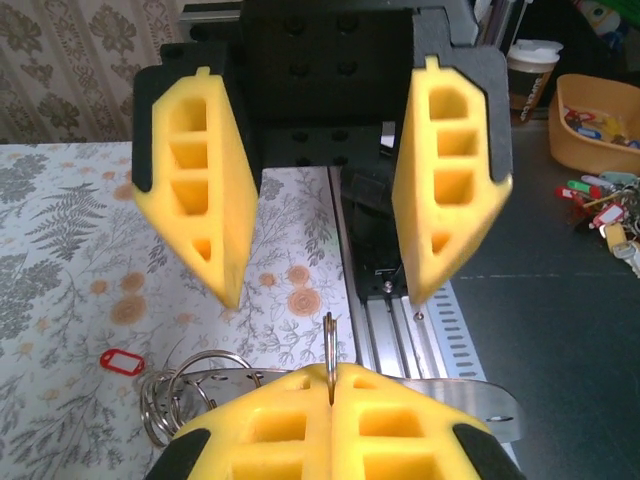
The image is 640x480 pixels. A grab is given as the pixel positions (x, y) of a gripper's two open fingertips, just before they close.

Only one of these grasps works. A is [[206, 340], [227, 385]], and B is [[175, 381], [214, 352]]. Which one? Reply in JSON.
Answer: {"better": "A", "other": "finger_hits_object"}

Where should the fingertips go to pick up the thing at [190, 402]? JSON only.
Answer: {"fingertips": [[181, 358], [218, 414]]}

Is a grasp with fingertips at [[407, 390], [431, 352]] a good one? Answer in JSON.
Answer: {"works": false, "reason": "misses"}

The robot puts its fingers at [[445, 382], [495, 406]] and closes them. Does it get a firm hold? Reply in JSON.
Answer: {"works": false, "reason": "too_narrow"}

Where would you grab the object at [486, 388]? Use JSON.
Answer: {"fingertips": [[469, 421], [490, 372]]}

